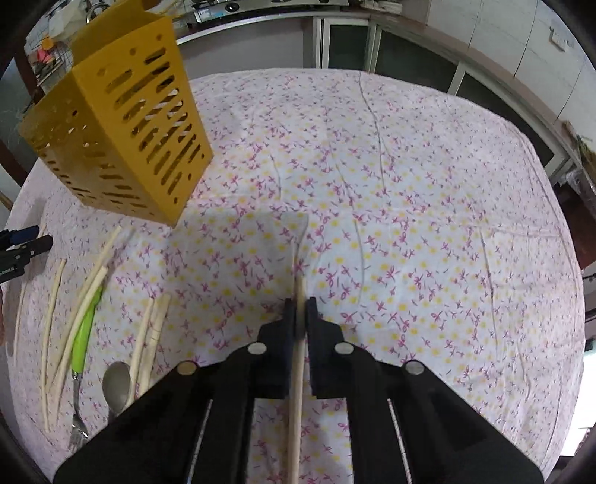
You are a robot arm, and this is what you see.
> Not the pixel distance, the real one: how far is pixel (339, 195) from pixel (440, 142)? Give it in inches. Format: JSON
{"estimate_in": 5.3}
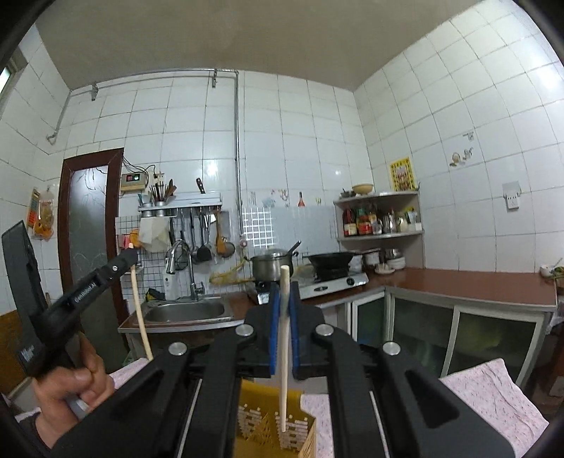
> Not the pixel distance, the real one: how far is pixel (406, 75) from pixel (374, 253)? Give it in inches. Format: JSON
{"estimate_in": 66.4}
